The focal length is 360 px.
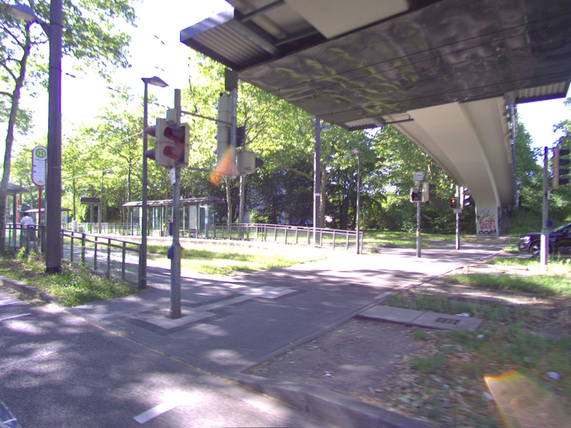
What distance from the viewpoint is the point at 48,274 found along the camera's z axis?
8209 millimetres

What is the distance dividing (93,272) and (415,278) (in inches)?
316

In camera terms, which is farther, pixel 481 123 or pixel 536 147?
pixel 536 147

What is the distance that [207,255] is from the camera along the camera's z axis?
13.4 metres

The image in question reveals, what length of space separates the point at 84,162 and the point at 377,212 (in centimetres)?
3493

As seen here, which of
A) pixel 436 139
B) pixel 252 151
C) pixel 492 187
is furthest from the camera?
pixel 492 187

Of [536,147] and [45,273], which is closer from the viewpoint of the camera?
[45,273]

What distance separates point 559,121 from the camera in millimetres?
42045

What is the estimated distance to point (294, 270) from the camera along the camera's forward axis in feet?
33.4

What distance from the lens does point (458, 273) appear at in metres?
9.96

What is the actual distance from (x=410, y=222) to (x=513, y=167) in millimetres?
13974

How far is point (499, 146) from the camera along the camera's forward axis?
64.3 feet

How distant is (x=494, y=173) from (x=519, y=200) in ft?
54.6

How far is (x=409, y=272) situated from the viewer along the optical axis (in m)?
9.61

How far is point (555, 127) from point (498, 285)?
44.9m

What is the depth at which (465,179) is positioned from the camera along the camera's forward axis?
25.5 m

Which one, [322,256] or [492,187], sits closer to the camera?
[322,256]

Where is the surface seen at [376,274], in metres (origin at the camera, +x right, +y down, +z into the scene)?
(2.32, 1.51, 9.27)

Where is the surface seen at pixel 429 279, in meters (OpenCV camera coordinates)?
(3.41, 1.51, 8.75)

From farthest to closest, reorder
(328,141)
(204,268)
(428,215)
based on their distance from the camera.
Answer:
(428,215) → (328,141) → (204,268)

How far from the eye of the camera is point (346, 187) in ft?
145

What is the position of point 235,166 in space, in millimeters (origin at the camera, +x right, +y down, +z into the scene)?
(-873, -787, 6071)

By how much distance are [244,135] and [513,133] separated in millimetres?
16898
